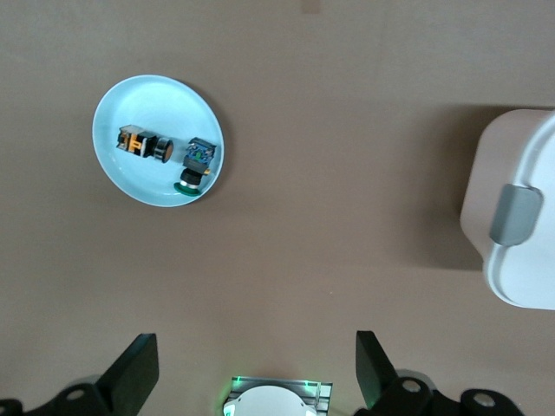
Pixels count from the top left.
Query: Looking at the light blue plate, how wide is it? Roughly is fine. Spell it out.
Result: Eighteen centimetres.
